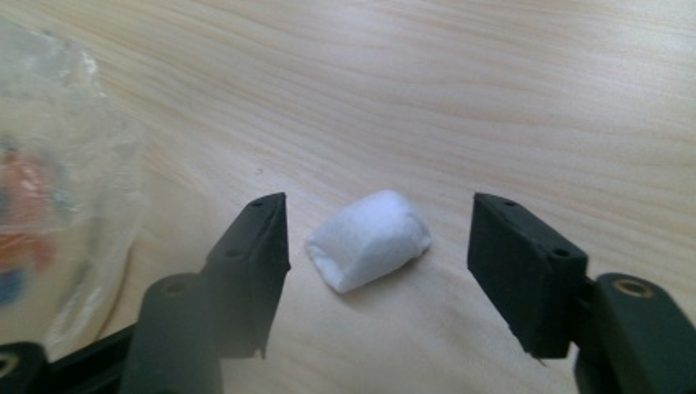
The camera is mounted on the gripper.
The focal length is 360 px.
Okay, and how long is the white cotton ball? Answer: In the real world, the longest dimension of the white cotton ball is about 4.5 cm.
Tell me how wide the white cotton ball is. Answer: For the white cotton ball, the width is 2.8 cm.
